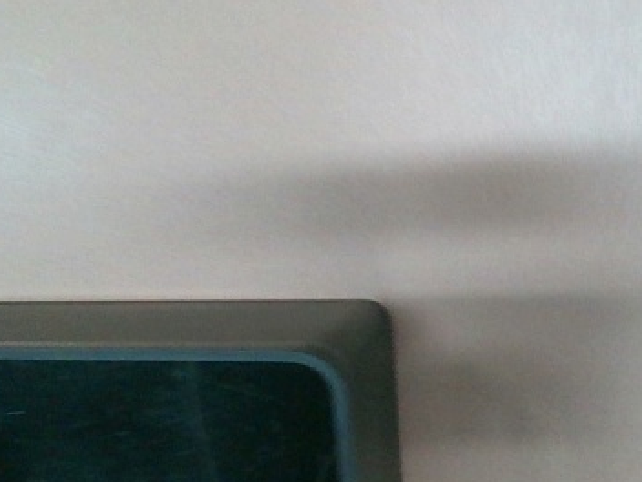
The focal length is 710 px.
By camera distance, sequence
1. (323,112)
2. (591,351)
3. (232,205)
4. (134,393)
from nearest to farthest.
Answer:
(591,351), (323,112), (232,205), (134,393)

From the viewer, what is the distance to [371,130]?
11.50 inches

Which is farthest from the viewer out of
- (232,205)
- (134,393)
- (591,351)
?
(134,393)

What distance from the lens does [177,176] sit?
0.324 m

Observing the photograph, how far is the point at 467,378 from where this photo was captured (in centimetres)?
29.5

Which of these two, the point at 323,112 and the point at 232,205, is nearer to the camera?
the point at 323,112

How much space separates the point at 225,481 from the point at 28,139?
182mm

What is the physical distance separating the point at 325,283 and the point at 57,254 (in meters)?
0.132

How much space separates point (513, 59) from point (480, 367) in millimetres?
126

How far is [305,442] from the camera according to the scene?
321mm

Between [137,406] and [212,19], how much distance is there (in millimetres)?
181

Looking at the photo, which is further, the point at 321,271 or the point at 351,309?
the point at 321,271

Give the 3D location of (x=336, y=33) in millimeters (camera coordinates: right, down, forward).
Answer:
(7, -83, 291)

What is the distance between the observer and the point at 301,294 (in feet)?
1.029

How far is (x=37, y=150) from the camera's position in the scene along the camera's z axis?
345mm

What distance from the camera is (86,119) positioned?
334 mm

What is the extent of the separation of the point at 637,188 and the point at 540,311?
0.062 meters

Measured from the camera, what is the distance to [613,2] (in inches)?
10.01

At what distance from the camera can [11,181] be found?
352 mm

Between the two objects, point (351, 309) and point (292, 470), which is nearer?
point (351, 309)

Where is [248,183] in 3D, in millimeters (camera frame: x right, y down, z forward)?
(-30, -24, 313)

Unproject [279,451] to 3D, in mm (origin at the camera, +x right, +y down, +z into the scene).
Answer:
(-19, 97, 326)

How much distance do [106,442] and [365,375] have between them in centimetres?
17.6
